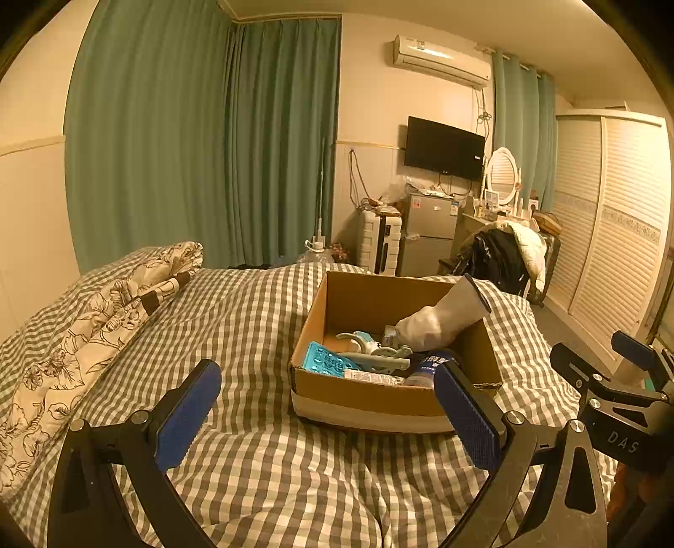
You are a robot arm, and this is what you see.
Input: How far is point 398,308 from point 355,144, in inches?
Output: Estimated: 74.2 inches.
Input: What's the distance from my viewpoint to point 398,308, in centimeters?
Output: 38.4 centimeters.
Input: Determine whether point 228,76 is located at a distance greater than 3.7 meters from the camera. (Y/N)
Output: N.
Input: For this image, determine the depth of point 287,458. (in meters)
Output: Around 0.209 meters.
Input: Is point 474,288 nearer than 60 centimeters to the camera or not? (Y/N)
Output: Y.
